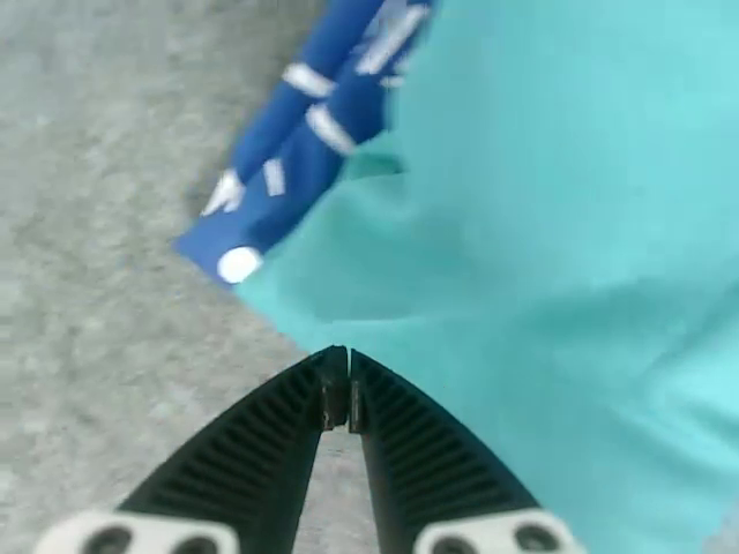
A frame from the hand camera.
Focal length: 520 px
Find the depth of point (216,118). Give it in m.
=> 0.152 meters.
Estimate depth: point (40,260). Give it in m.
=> 0.171 meters.
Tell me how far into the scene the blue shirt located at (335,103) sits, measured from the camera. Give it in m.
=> 0.136 meters.
